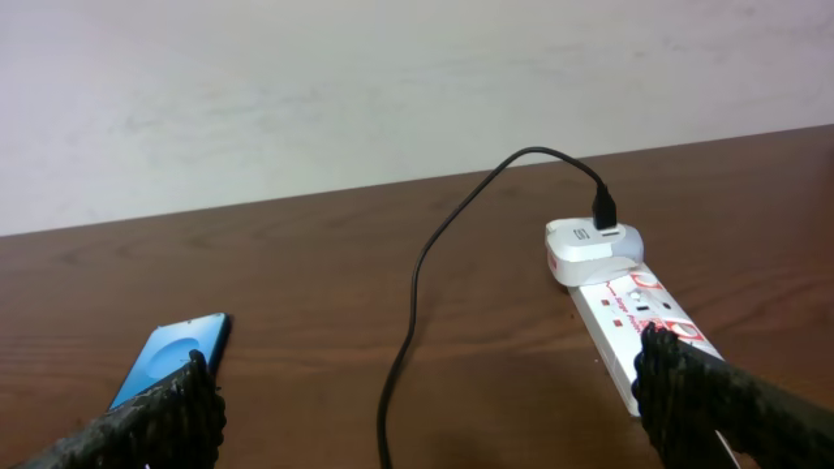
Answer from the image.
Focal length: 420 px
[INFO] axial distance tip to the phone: 23.4 cm
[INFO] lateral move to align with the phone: Left by 19.3 cm
